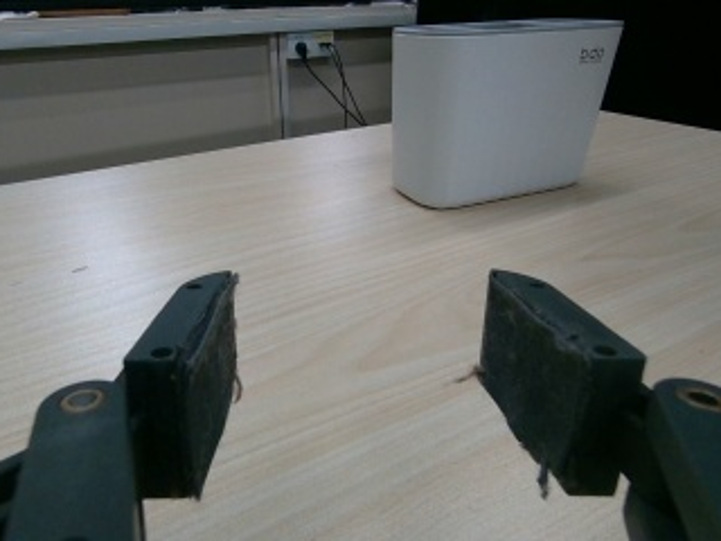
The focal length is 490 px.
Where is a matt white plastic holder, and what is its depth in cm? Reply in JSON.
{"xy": [499, 84], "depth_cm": 30.1}
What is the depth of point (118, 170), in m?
0.437
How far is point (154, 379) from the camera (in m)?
0.068
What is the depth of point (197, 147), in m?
1.623
